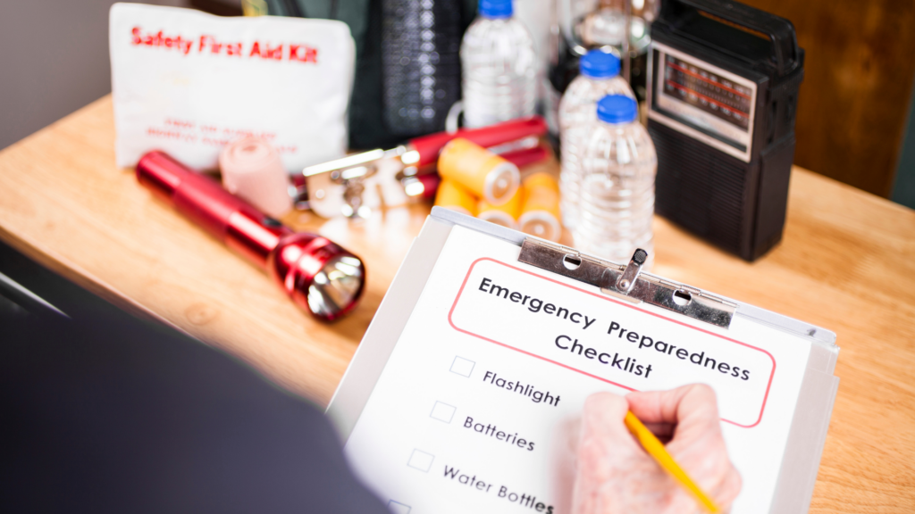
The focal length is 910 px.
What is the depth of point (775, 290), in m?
0.64
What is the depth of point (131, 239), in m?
0.70
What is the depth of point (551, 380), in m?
0.44
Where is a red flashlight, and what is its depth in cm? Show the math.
Position in the image: (261, 237)
Edges: (140, 161), (357, 300)
Size in the image = sqrt((357 - 140)^2 + (300 - 161)^2) = 258 px
Physical size: about 18.2 cm
Depth = focal length * physical size / size in the image = 910 * 18.2 / 258 = 64.2 cm
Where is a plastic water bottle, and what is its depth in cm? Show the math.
Position in the image: (583, 120)
Edges: (563, 223), (601, 51)
Size in the image = sqrt((601 - 563)^2 + (223 - 51)^2) = 176 px
Physical size: about 13.2 cm
Depth = focal length * physical size / size in the image = 910 * 13.2 / 176 = 68.2 cm
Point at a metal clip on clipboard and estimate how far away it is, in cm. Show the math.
Position in the image: (627, 282)
Edges: (522, 247), (732, 315)
Size in the image = sqrt((732 - 522)^2 + (315 - 247)^2) = 221 px
Physical size: about 11.0 cm
Depth = focal length * physical size / size in the image = 910 * 11.0 / 221 = 45.3 cm
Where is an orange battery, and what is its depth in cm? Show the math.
Position in the image: (479, 171)
Edges: (442, 151), (516, 190)
Size in the image = sqrt((516 - 442)^2 + (190 - 151)^2) = 84 px
Physical size: about 6.2 cm
Depth = focal length * physical size / size in the image = 910 * 6.2 / 84 = 67.2 cm
